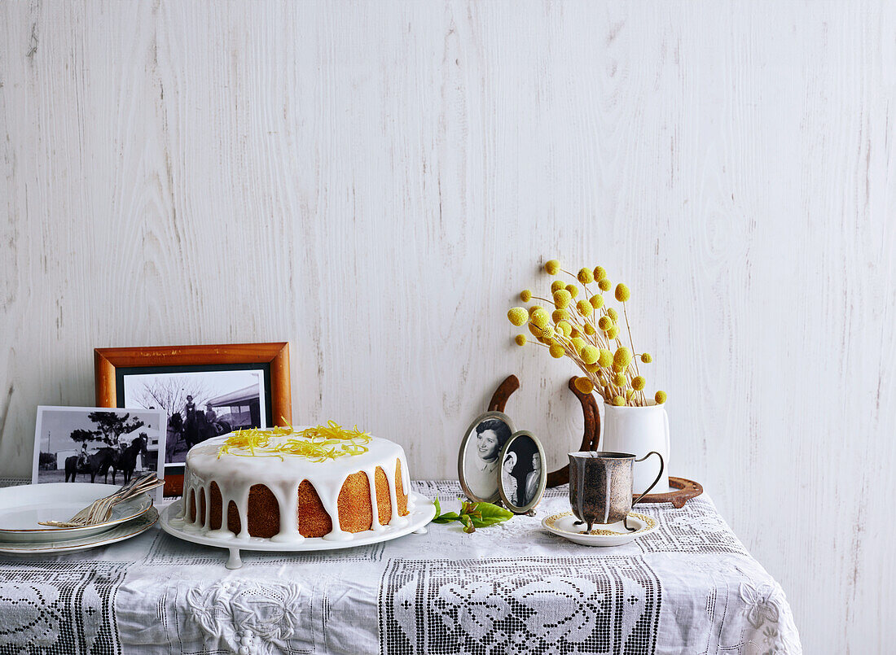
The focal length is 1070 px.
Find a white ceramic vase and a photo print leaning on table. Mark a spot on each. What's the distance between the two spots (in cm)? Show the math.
White ceramic vase: pixel (639, 441), depth ≈ 126.6 cm
Photo print leaning on table: pixel (98, 445), depth ≈ 129.3 cm
Gap in the image plane ≈ 64.8 cm
Depth gap = 129.3 - 126.6 = 2.7 cm
Distance = √(gap in the image plane² + depth gap²) = √(64.8² + 2.7²) = 64.9 cm
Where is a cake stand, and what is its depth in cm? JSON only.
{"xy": [306, 545], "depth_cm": 108.3}
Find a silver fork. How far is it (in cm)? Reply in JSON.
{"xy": [107, 504], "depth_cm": 116.0}
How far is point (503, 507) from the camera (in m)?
1.24
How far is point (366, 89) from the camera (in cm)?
133.7
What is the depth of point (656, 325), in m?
1.36
